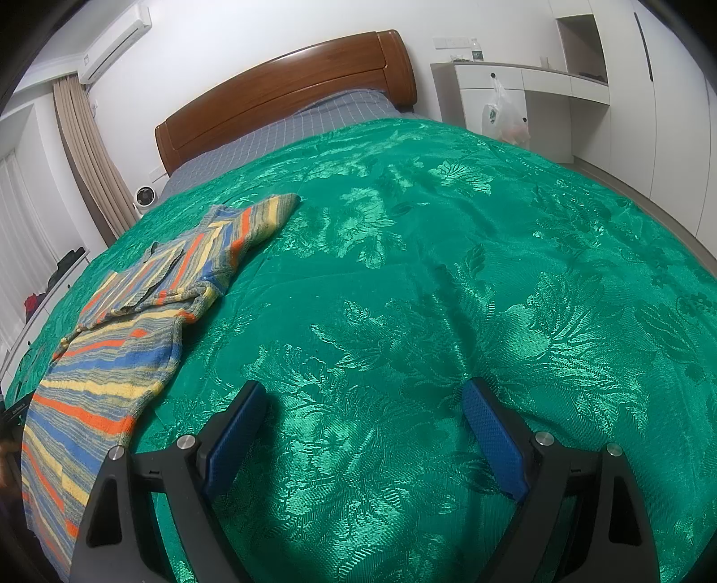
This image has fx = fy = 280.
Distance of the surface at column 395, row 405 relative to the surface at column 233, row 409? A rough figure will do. 6cm.
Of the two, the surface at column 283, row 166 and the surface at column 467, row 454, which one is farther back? The surface at column 283, row 166.
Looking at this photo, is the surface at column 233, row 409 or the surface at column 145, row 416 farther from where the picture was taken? The surface at column 145, row 416.
